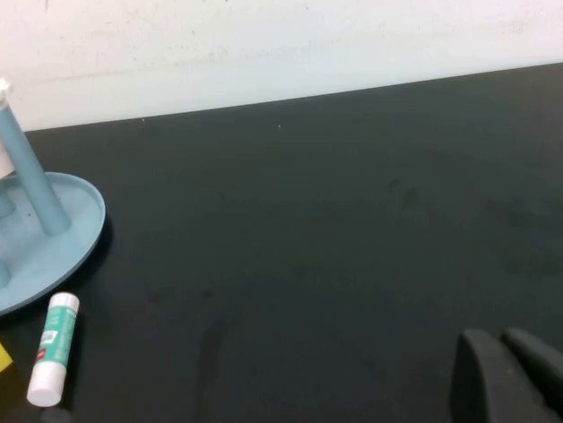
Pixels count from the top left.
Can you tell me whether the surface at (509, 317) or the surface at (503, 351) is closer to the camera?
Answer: the surface at (503, 351)
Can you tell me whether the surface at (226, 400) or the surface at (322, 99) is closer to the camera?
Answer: the surface at (226, 400)
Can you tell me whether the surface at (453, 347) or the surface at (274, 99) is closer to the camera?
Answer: the surface at (453, 347)
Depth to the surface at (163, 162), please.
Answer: 18.0in
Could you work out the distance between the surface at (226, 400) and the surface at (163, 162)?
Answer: 9.2in
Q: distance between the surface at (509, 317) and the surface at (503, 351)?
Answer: 9.2in
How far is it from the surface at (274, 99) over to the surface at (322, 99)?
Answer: 2.0in
